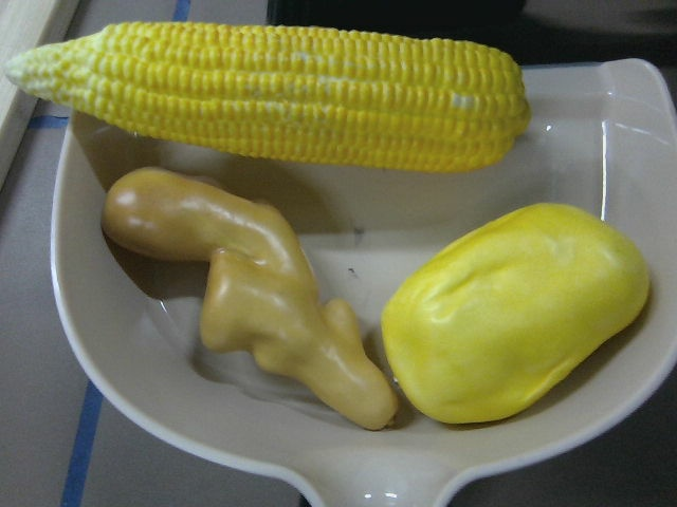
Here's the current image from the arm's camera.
The distance between the lens and the ginger at 254,306 is 17.2 cm.
Depth-wise, of the point at 107,456 and the corn at 296,95, the nearer is the corn at 296,95.
The difference in camera distance, the point at 347,214 minus the point at 353,424, is 4.5 cm.
The actual distance between the corn at 296,95 and the ginger at 254,306 is close to 7.6 cm.
Of the point at 470,363 and the point at 186,135, the lower depth value goes to the point at 470,363.
The actual distance between the point at 470,363 and the point at 186,135 is close to 12.9 cm.
